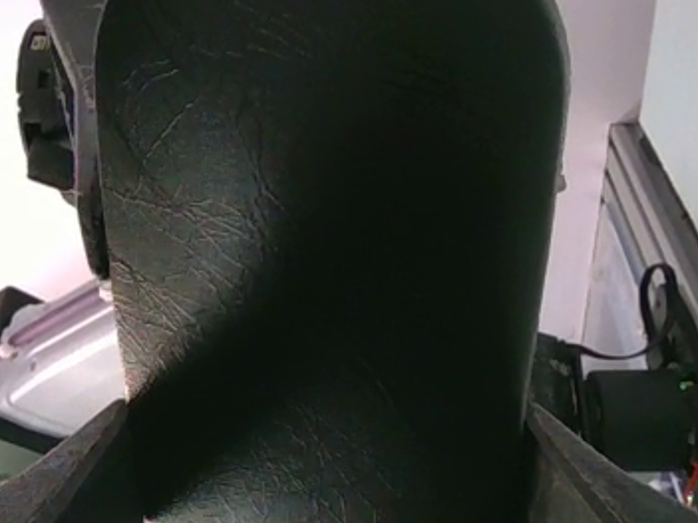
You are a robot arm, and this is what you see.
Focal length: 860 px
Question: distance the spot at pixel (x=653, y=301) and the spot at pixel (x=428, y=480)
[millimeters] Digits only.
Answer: 490

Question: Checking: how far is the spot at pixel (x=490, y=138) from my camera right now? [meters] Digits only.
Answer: 0.111

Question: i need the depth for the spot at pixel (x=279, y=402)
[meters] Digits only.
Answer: 0.126

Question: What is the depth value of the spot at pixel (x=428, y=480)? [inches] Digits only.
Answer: 5.1

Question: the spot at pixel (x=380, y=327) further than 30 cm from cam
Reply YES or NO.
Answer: NO

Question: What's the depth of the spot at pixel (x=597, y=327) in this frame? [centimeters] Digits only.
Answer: 81.9

